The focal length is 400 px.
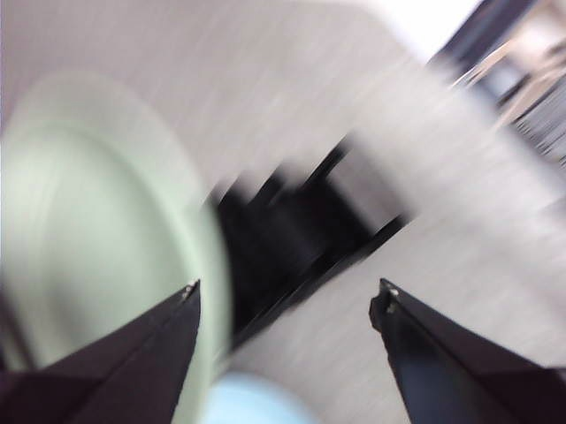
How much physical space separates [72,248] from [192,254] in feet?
0.366

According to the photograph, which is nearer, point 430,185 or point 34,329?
point 34,329

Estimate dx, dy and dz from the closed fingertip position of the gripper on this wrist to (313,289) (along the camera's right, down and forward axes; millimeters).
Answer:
(24, 50, 271)

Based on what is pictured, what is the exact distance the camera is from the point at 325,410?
0.344m

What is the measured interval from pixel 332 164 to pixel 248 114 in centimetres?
13.2

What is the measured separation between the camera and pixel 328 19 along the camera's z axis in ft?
2.450

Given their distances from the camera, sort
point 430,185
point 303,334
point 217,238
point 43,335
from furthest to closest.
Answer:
point 430,185, point 303,334, point 217,238, point 43,335

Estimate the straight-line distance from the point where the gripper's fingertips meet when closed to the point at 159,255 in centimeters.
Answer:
10.1

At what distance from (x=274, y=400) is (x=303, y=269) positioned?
0.108 meters

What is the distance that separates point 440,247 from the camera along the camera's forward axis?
0.531m

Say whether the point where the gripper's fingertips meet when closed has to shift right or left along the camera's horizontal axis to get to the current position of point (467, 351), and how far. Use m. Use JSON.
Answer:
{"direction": "right", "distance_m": 0.037}

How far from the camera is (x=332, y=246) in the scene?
370 millimetres

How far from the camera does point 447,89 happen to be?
813 millimetres

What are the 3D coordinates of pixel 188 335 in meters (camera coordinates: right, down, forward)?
(-0.029, 0.035, 0.116)

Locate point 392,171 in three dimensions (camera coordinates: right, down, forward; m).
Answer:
(0.148, -0.059, 0.580)

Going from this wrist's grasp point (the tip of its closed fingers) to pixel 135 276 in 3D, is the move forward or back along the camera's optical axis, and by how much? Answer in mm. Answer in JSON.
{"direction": "forward", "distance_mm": 91}

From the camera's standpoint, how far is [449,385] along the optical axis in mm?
87

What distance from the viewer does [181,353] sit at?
0.111 metres

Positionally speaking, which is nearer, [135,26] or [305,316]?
[305,316]

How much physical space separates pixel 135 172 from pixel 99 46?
13.29 inches

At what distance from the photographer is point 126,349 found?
0.285ft

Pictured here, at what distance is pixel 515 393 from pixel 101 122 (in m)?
0.210

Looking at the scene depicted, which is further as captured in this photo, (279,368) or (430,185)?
(430,185)

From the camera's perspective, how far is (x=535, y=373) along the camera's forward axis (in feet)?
0.202

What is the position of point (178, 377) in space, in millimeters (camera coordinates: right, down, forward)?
(-30, 45, 110)

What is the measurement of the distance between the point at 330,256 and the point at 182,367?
0.866ft

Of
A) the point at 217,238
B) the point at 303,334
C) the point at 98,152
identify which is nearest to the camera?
the point at 98,152
